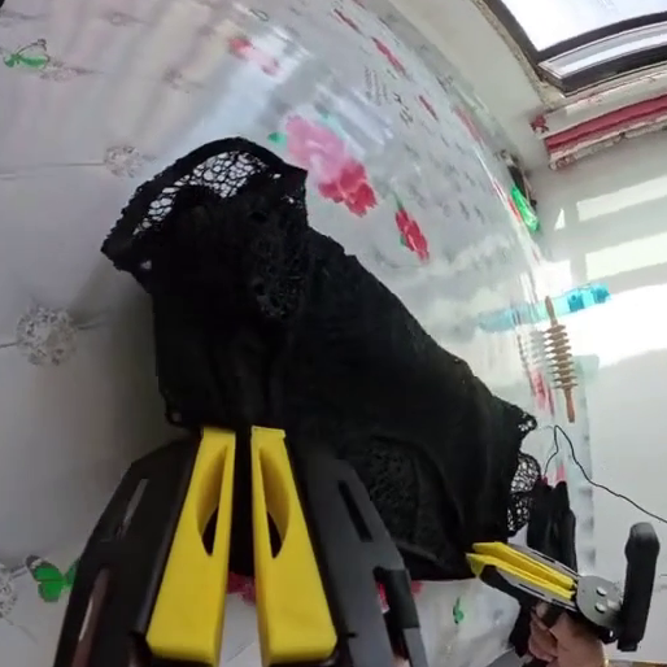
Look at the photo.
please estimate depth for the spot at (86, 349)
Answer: approximately 16.7cm
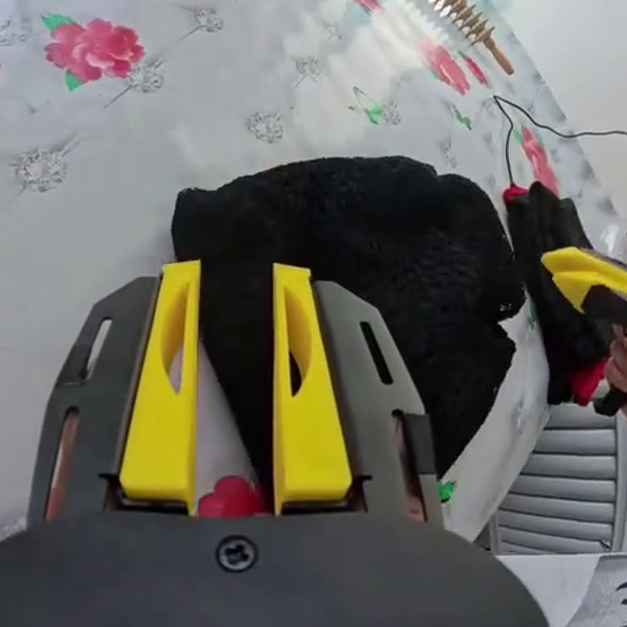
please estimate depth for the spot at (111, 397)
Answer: approximately 7.1cm
